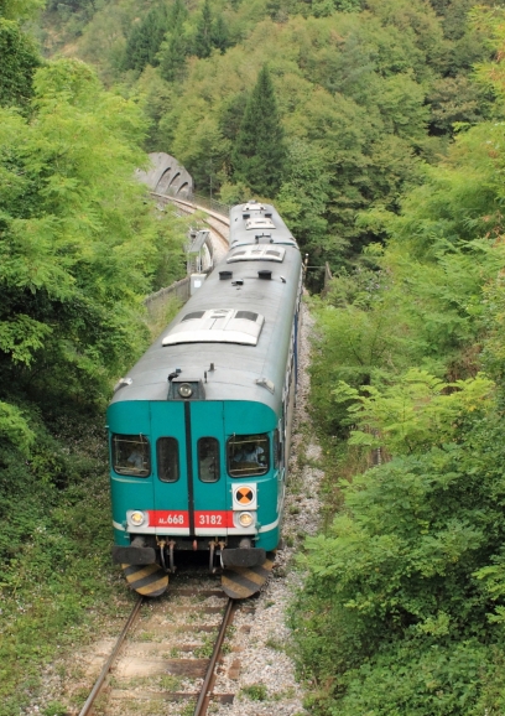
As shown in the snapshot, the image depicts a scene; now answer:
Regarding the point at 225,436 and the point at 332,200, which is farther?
the point at 332,200

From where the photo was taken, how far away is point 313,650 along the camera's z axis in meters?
8.33

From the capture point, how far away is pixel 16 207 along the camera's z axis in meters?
10.3

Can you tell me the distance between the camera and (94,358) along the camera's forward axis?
41.8 ft

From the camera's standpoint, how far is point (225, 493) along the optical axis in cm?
939

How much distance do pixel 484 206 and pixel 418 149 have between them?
34930 mm

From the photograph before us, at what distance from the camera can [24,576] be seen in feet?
31.3

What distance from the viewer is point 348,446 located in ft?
47.2

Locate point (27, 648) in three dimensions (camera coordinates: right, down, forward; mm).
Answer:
(-2546, 3284, 8457)

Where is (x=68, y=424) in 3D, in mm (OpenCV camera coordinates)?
(-3489, 1251, 13976)

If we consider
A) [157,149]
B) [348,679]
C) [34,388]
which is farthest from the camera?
[157,149]

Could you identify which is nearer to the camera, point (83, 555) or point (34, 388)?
point (83, 555)

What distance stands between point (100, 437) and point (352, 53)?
43113 mm

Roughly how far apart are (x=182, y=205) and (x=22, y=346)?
35.2 meters

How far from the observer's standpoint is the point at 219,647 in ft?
28.8

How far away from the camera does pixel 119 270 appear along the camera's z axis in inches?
518

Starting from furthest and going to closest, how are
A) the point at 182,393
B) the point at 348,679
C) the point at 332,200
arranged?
the point at 332,200
the point at 182,393
the point at 348,679

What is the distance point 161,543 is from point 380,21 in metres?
58.9

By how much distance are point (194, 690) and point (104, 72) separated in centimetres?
7244

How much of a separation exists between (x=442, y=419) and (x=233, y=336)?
326 cm

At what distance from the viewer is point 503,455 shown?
717 cm

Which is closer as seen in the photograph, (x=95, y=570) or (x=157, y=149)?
(x=95, y=570)

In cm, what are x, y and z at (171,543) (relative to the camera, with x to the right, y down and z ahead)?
(-106, 242, 969)
